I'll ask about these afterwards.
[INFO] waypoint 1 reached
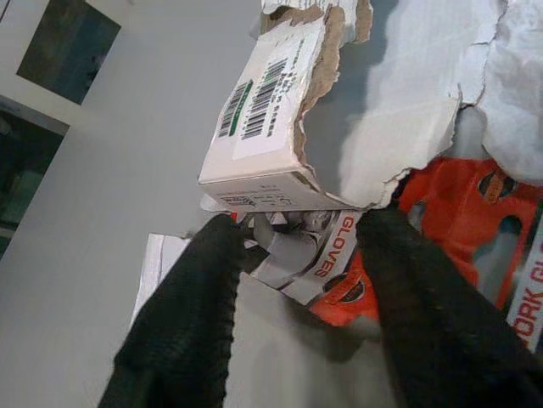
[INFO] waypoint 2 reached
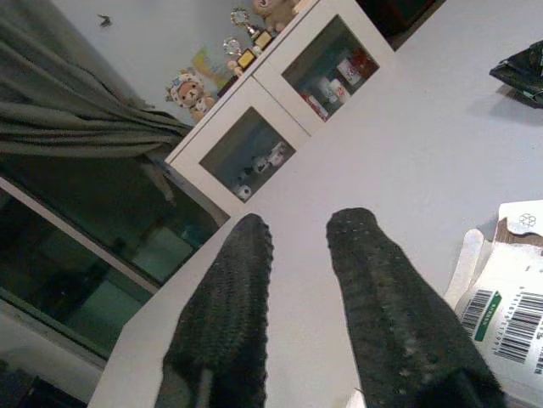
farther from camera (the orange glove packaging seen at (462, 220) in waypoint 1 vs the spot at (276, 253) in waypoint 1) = spot at (276, 253) in waypoint 1
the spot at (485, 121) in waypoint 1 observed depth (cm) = 9.3
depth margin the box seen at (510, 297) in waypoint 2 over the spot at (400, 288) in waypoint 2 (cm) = 8.9
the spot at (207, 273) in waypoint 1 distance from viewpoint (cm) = 7.2
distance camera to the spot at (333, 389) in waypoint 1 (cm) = 9.4
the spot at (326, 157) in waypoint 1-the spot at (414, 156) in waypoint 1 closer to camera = spot at (414, 156) in waypoint 1
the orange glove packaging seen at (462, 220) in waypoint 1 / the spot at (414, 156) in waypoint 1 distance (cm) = 2.3
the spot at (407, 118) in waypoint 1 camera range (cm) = 10.9
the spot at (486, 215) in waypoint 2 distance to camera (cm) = 22.4
